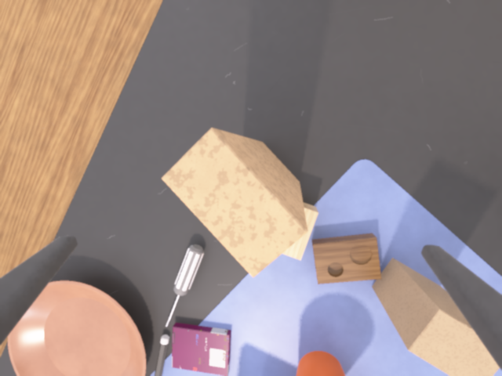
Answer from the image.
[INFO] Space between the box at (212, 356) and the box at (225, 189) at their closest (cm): 18.0
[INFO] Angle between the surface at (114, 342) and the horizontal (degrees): 0
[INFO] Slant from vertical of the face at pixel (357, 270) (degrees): 90
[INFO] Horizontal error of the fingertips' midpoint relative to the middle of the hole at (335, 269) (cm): 12.2
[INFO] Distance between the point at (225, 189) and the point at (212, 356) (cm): 33.0
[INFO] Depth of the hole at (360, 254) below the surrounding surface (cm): 0.3
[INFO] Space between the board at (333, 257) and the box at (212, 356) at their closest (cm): 13.1
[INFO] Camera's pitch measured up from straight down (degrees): 11
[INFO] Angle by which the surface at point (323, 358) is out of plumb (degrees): 8
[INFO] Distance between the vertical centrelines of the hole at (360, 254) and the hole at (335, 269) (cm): 3.3
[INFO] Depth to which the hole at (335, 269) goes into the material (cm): 0.7
